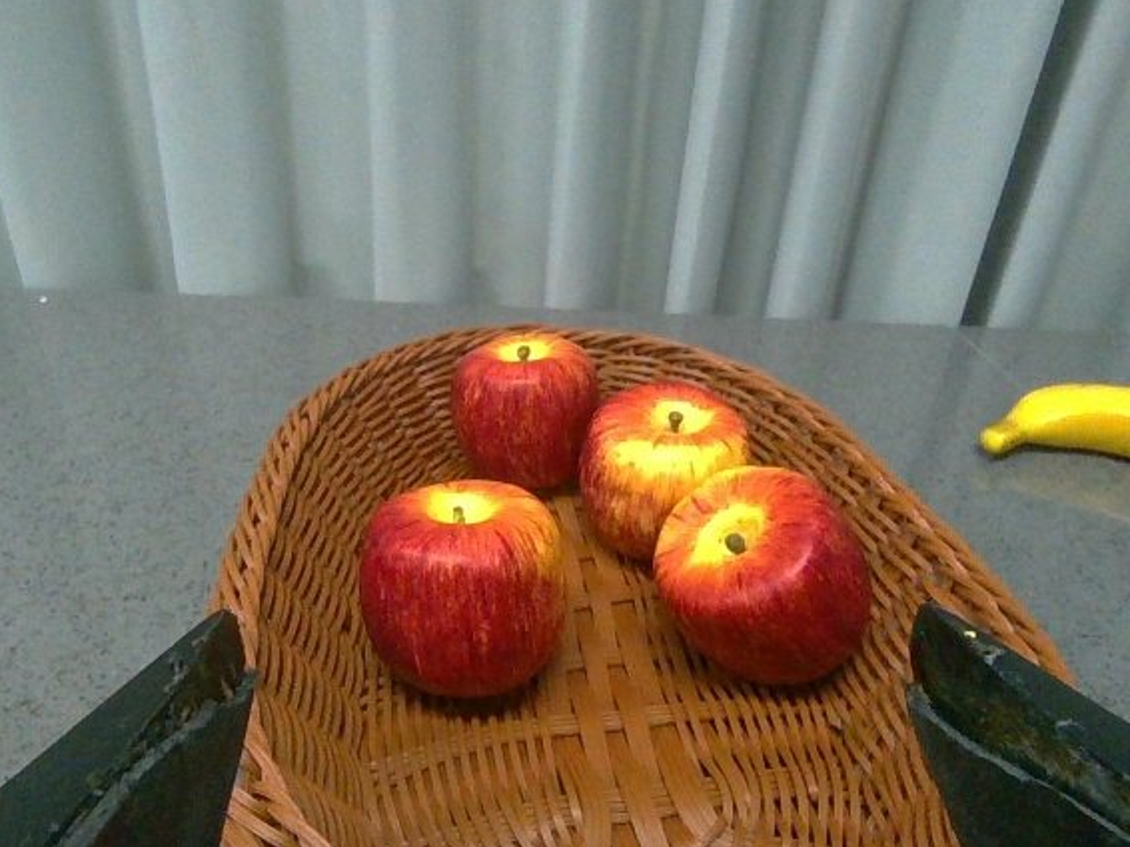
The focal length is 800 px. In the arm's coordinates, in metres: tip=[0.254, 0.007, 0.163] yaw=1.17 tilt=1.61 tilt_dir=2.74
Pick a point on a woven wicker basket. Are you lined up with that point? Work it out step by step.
Woven wicker basket: pixel (643, 784)
Spot straight below the gripper: below the image
Error right in the image: about 0.043 m
Error up in the image: about 0.090 m
Image right, in the arm's axes = (cos(yaw), sin(yaw)) = (cos(1.17), sin(1.17)) = (0.390, 0.921)
Image up, in the arm's axes = (-sin(yaw), cos(yaw)) = (-0.921, 0.390)
Move = error right * image right + error up * image up = 0.043 * (0.390, 0.921) + 0.090 * (-0.921, 0.390) = (-0.066, 0.075) m
New position = tip + move = (0.254, 0.007) + (-0.066, 0.075) = (0.188, 0.082) m
Length of the move = sqrt((-0.066)^2 + 0.075^2) = 0.100 m
Lined up (within 0.02 m)? 0.100 >= 0.02, so no
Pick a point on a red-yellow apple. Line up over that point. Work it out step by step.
Red-yellow apple: pixel (661, 438)
Spot straight below the gripper: below the image
Error right in the image: about 0.060 m
Error up in the image: about 0.198 m
Image right, in the arm's axes = (cos(yaw), sin(yaw)) = (cos(1.17), sin(1.17)) = (0.390, 0.921)
Image up, in the arm's axes = (-sin(yaw), cos(yaw)) = (-0.921, 0.390)
Move = error right * image right + error up * image up = 0.060 * (0.390, 0.921) + 0.198 * (-0.921, 0.390) = (-0.159, 0.132) m
New position = tip + move = (0.254, 0.007) + (-0.159, 0.132) = (0.095, 0.139) m
Length of the move = sqrt((-0.159)^2 + 0.132^2) = 0.207 m
Lined up to begin with (within 0.02 m)? 0.207 >= 0.02, so no
